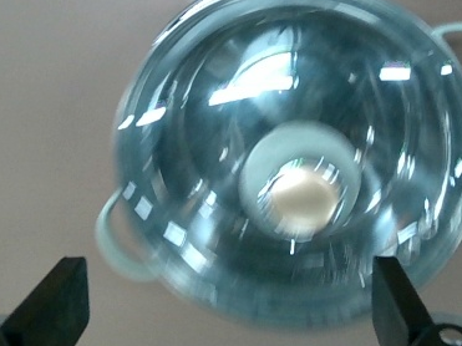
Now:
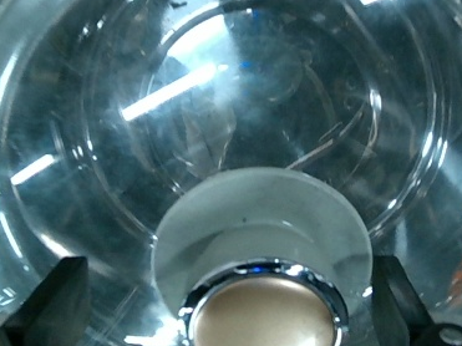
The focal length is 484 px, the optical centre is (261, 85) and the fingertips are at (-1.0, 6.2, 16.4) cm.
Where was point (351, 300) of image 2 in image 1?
[348, 210]
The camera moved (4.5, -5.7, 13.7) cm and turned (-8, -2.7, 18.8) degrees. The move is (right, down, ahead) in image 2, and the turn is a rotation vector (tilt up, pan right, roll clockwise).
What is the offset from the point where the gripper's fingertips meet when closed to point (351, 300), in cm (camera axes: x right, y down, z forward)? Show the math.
Match in image 1: (348, 210)
Lens distortion: small
Without the rotation = (348, 210) rotated by (8, 2.7, -18.8) degrees = (394, 104)
Shift in y = 104 - 300 = -196 px
Pixels from centre = 104 - 85 = 19 px
Depth = (focal length * move down - pixels from centre * move ahead) / shift = (484 * (-5.7) - 19 * 13.7) / (-196) = (-2758.8 - 260.3) / (-196) = -3019.1 / (-196) = 15.4 cm
Right of the camera = (x - centre x) * depth / focal length = (351 - 261) * 15.4 / 484 = 2.9 cm
Down from the camera = (y - centre y) * depth / focal length = (300 - 85) * 15.4 / 484 = 6.8 cm
From the fingertips = (right, down, depth) - fingertips = (2.9, 6.8, 15.4) - (-1.0, 6.2, 16.4) = (3.9, 0.6, -1.0) cm
If I closed now, would that point be between the fingertips? maybe
